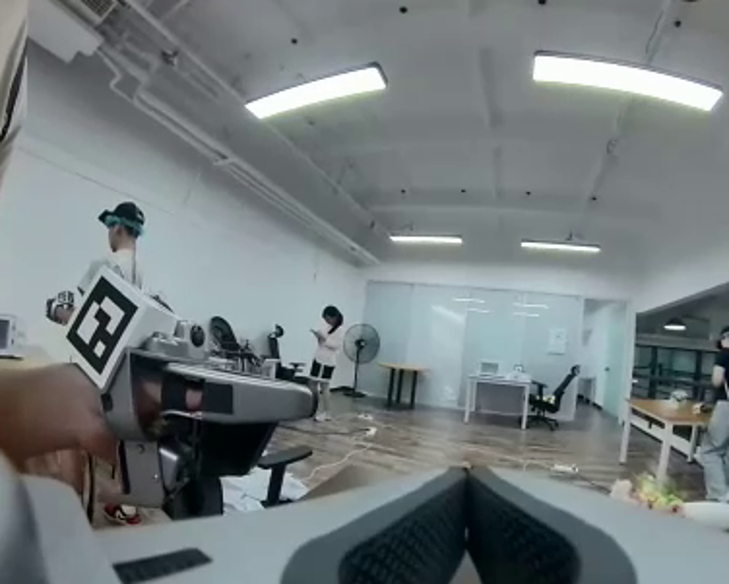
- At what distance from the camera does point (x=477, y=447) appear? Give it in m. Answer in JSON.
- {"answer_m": 2.91}
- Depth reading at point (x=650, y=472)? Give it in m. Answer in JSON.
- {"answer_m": 1.63}
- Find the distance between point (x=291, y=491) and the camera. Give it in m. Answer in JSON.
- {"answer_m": 1.14}
